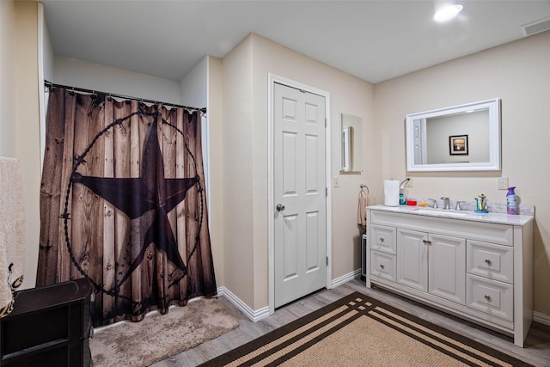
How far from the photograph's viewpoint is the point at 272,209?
2270mm

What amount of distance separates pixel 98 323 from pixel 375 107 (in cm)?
368

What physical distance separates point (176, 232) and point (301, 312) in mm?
1374

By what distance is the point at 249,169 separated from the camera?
2.20 meters

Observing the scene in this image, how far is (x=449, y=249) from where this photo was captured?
2.19 meters

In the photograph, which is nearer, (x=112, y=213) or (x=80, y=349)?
(x=80, y=349)

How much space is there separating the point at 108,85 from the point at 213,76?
1.17 meters

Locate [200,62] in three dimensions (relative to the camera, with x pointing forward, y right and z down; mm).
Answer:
(2660, -780, -1271)

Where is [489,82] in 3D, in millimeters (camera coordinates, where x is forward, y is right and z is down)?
(2387, 2017, -954)

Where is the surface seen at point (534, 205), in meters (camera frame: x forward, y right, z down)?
(2.16, 2.21, 0.19)

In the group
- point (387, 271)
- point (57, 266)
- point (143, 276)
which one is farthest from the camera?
point (387, 271)

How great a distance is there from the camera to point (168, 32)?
83.1 inches

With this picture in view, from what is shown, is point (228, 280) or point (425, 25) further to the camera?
point (228, 280)

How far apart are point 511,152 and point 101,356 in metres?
3.66

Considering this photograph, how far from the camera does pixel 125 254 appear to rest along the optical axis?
2.17m

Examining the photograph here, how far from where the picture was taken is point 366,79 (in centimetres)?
316

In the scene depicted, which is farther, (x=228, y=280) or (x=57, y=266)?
(x=228, y=280)

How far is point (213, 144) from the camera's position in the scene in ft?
8.50

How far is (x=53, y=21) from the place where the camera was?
194cm

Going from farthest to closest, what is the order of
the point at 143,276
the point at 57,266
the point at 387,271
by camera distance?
the point at 387,271 > the point at 143,276 > the point at 57,266

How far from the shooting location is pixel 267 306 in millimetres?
2250

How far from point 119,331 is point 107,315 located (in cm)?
18

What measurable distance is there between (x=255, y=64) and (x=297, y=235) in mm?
1591
